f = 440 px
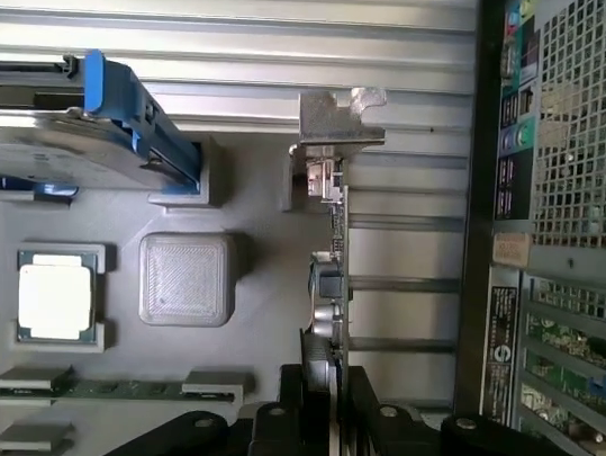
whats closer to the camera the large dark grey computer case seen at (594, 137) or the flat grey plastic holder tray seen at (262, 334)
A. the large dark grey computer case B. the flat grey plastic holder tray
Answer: A.
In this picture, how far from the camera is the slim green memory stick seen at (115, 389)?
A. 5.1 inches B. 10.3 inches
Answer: B.
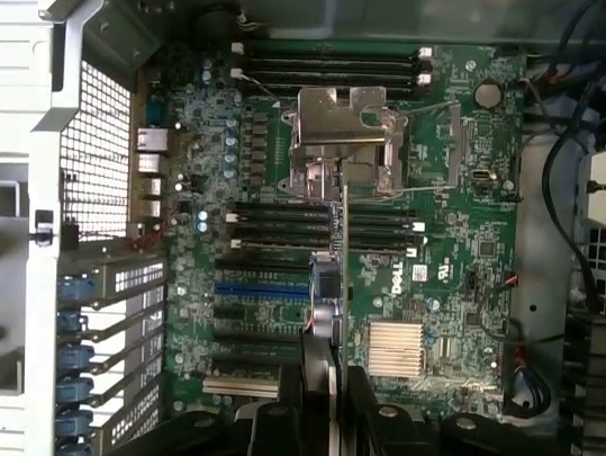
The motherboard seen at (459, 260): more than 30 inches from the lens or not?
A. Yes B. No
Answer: B.
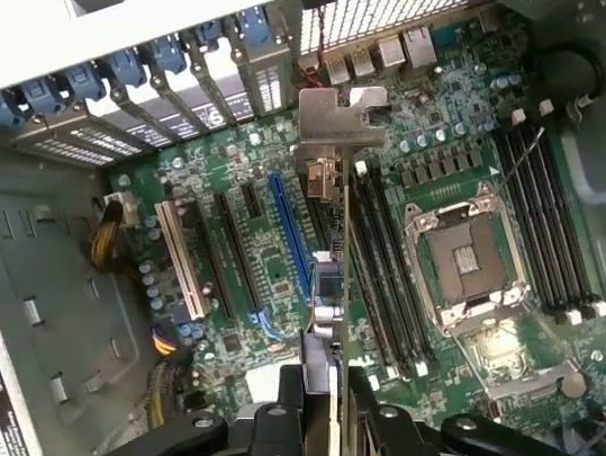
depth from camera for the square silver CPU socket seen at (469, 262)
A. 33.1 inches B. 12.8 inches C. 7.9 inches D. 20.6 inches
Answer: B.
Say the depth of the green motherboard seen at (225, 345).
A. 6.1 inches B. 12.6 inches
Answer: B.
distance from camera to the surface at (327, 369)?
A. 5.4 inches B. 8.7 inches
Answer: A.
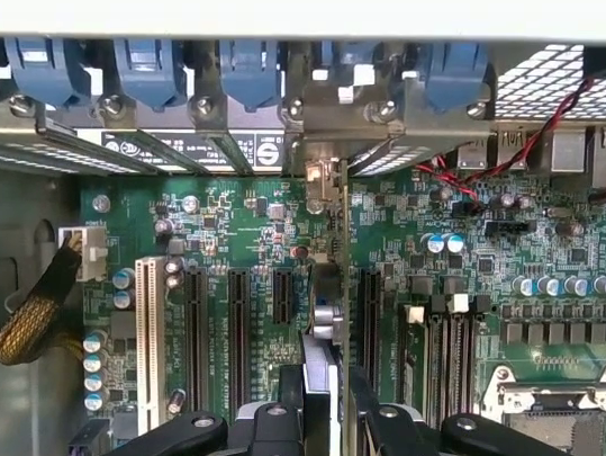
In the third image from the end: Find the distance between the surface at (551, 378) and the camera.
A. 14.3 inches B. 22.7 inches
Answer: A.
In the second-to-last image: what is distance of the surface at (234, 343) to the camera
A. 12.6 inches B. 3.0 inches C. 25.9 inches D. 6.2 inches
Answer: A.
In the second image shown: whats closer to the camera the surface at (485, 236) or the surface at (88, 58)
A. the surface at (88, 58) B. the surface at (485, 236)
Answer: A.
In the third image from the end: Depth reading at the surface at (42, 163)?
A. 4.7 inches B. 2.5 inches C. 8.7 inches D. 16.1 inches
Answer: C.
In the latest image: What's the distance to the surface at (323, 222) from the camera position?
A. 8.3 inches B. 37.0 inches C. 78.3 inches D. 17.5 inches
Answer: A.
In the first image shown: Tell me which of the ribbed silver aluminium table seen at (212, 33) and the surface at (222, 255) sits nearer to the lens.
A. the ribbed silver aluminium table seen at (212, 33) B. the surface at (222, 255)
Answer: B.
